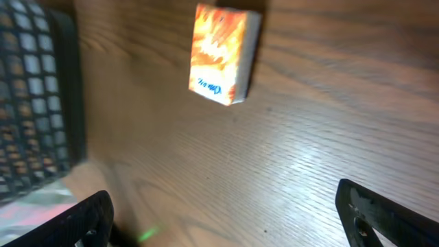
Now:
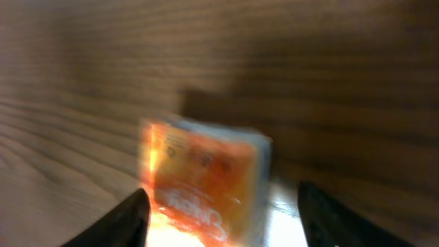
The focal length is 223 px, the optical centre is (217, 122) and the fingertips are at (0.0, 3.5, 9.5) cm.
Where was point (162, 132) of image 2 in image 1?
[202, 9]
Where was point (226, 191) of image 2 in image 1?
[230, 34]
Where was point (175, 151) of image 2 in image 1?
[207, 18]
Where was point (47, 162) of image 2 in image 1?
[131, 45]
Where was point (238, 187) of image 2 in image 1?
[235, 31]
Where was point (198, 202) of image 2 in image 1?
[217, 44]
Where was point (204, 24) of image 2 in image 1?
out of view
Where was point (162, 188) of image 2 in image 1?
[199, 39]
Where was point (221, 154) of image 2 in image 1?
[229, 15]
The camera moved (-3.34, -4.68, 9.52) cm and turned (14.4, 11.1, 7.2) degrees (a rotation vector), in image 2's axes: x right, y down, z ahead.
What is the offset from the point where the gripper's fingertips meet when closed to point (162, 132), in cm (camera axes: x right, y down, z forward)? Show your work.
Same point in image 1: (202, 9)
Lens distortion: small
With the camera's turn undone = (202, 9) rotated by (-14.4, -11.1, -7.2) degrees = (151, 75)
Parallax in y = 75 - 132 = -57 px
Pixels from centre = 75 - 122 = -47 px
Depth = (focal length * move down - pixels from centre * move ahead) / parallax = (223 * (-4.68) - (-47) * 9.52) / (-57) = (-1043.64 - (-447.44)) / (-57) = -596.2 / (-57) = 10.5 cm
Right of the camera = (x - centre x) * depth / focal length = (162 - 217) * 10.5 / 223 = -2.6 cm
Down from the camera = (y - centre y) * depth / focal length = (132 - 122) * 10.5 / 223 = 0.5 cm
Offset = (right, down, depth) - fingertips = (-2.6, 0.5, 10.5) - (0.0, 3.5, 9.5) = (-2.6, -3.0, 1.0) cm
Would closing now pinch that exact spot? no
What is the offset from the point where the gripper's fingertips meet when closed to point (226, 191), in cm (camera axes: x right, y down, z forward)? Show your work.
Same point in image 1: (230, 34)
Lens distortion: small
With the camera's turn undone = (230, 34) rotated by (-14.4, -11.1, -7.2) degrees = (180, 95)
Parallax in y = 95 - 191 = -96 px
Pixels from centre = 95 - 122 = -27 px
Depth = (focal length * move down - pixels from centre * move ahead) / parallax = (223 * (-4.68) - (-27) * 9.52) / (-96) = (-1043.64 - (-257.04)) / (-96) = -786.6 / (-96) = 8.2 cm
Right of the camera = (x - centre x) * depth / focal length = (226 - 217) * 8.2 / 223 = 0.3 cm
Down from the camera = (y - centre y) * depth / focal length = (191 - 122) * 8.2 / 223 = 2.5 cm
Offset = (right, down, depth) - fingertips = (0.3, 2.5, 8.2) - (0.0, 3.5, 9.5) = (0.3, -1.0, -1.3) cm
Would closing now pinch that exact spot? maybe
